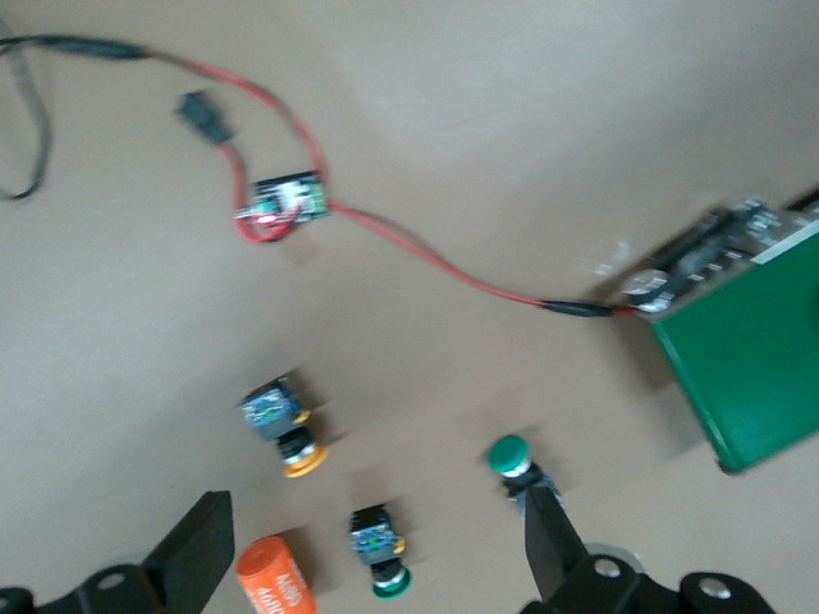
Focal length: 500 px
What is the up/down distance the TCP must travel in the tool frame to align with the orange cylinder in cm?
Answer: Down: 19cm
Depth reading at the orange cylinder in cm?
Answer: About 43cm
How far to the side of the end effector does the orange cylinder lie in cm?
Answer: Left: 11cm
